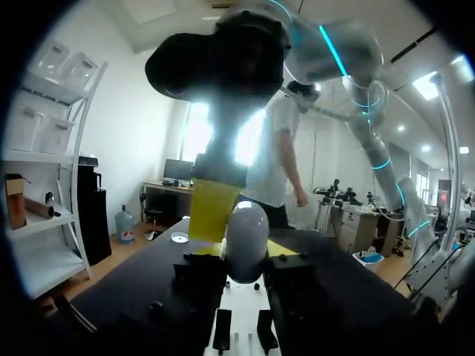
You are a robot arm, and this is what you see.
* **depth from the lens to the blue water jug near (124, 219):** 139.0 cm.
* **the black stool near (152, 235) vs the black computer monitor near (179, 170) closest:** The black stool.
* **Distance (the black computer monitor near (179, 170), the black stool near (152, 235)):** 118.6 cm.
